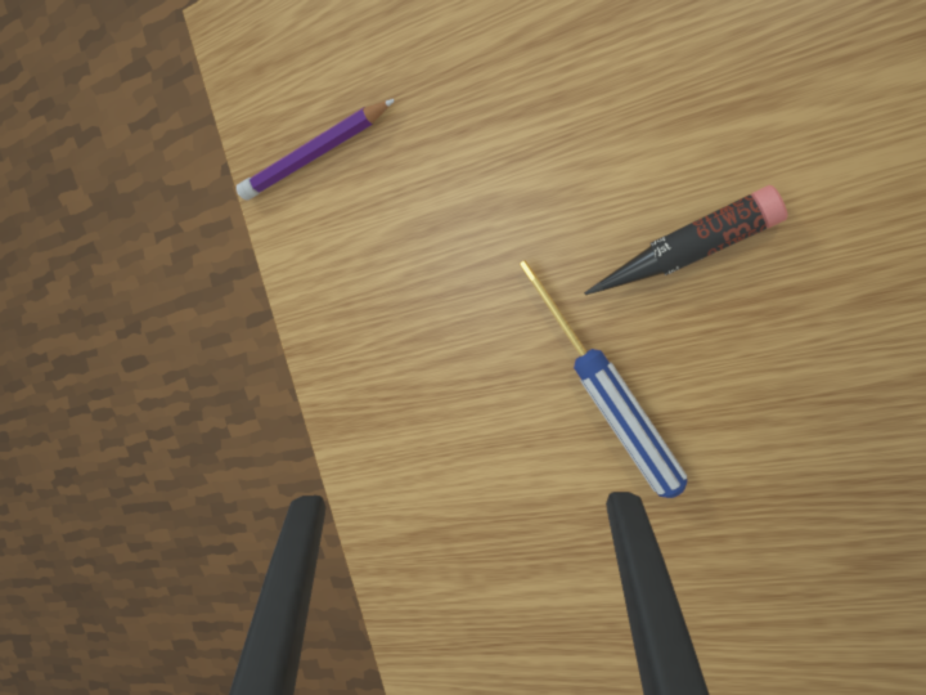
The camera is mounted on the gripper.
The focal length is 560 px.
Pick whichever of the point at 836,359 and the marker at 701,238 is closer to the fingertips.

The marker at 701,238

Sideways, where's the pencil at 311,149 compared to the fingertips?

79 mm to the left

Guess how far the screwdriver at 620,409 is from the lens.

263 mm

